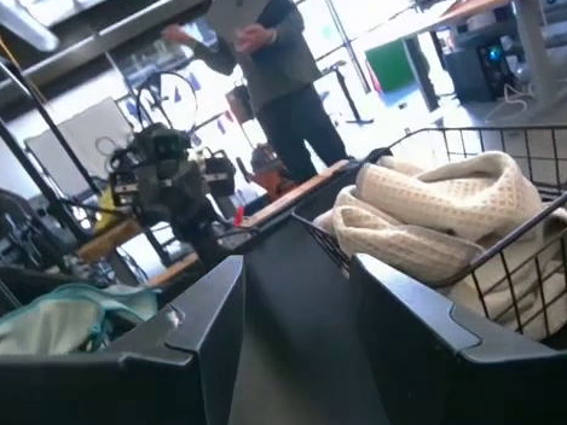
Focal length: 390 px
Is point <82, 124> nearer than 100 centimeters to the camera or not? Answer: No.
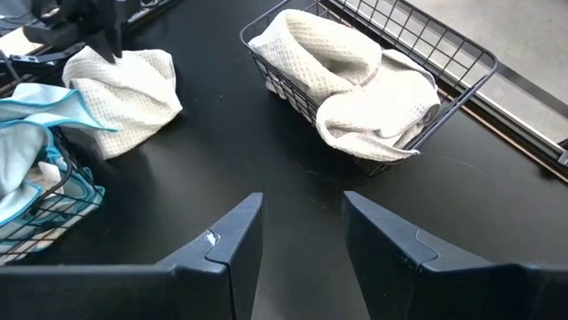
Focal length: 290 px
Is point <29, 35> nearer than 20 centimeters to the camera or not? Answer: No.
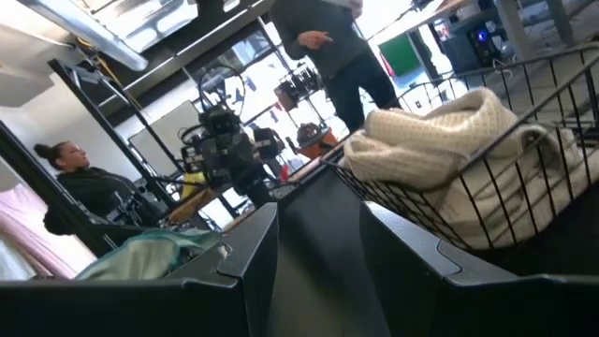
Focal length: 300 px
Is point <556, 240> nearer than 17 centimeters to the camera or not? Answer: No.
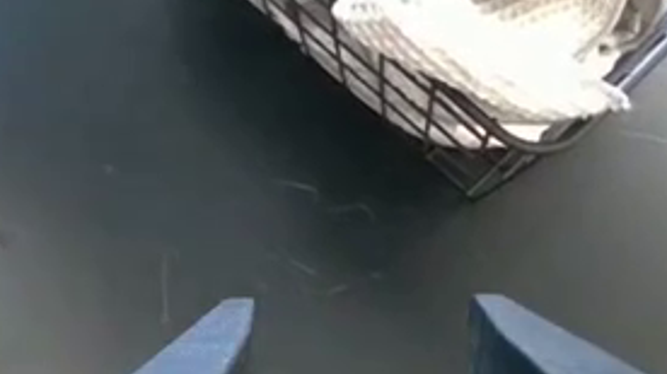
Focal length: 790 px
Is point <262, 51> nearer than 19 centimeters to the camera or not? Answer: No.
